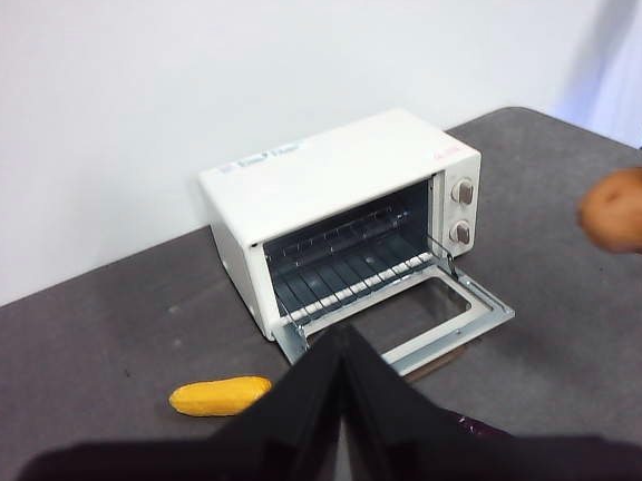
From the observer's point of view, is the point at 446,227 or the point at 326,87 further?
the point at 326,87

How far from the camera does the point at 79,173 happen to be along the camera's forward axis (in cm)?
82.6

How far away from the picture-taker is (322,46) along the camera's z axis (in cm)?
92.6

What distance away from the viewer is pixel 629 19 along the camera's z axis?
4.367 feet

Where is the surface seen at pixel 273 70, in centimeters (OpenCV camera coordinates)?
(-8.4, -30.2, 90.3)

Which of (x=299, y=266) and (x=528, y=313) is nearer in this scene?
(x=528, y=313)

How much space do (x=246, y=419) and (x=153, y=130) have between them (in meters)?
0.837

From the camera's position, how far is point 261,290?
0.641 metres

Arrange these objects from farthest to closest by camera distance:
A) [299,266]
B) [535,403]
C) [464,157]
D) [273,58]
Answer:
1. [273,58]
2. [299,266]
3. [464,157]
4. [535,403]

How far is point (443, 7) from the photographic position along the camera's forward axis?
3.319 feet

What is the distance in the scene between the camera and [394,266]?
755 mm

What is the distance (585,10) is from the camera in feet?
4.023

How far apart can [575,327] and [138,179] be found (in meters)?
0.723

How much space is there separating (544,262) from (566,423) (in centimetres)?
28.4

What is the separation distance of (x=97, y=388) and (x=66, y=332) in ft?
0.464

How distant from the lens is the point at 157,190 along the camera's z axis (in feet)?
2.974

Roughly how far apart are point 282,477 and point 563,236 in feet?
2.849

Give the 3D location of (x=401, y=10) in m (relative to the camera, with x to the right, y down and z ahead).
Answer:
(0.155, -0.442, 0.969)

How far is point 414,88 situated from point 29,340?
0.851m

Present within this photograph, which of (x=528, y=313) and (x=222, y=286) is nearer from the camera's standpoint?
(x=528, y=313)

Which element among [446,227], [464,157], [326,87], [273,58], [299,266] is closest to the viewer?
[464,157]

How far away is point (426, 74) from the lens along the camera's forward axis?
107.4 cm

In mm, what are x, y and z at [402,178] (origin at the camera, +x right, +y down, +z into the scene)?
(107, -81, 654)
